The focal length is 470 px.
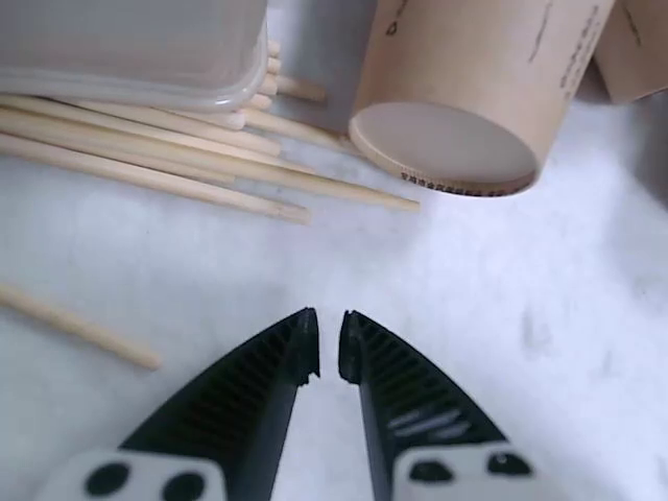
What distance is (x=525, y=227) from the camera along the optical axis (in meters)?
0.17

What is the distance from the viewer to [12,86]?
0.12 m

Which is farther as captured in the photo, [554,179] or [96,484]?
[554,179]

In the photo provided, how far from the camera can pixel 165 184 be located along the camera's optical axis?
137 millimetres

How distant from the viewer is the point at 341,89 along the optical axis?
0.16 metres

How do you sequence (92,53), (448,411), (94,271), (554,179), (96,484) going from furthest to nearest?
(554,179) → (94,271) → (92,53) → (448,411) → (96,484)

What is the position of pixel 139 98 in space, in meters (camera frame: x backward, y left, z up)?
(-0.126, 0.055, 0.040)

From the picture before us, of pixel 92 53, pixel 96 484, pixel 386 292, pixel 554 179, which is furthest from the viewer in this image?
pixel 554 179

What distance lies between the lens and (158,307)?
135mm

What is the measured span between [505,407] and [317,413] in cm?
6.5

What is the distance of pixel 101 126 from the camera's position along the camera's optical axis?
0.437ft

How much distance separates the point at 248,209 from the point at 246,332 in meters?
0.04

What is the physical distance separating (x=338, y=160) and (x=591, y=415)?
4.99 inches

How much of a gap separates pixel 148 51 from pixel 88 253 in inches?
2.30

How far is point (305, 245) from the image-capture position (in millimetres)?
149

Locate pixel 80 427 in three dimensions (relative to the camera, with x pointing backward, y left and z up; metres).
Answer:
(-0.126, 0.071, -0.047)

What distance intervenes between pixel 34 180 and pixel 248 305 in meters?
0.07

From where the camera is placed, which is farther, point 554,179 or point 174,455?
point 554,179

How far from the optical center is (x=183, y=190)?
138mm

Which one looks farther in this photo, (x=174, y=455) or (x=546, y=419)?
(x=546, y=419)

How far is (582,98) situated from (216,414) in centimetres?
17.9

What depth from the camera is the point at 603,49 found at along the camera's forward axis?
0.17 meters

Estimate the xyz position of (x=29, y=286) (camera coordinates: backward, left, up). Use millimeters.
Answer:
(-128, 85, -10)
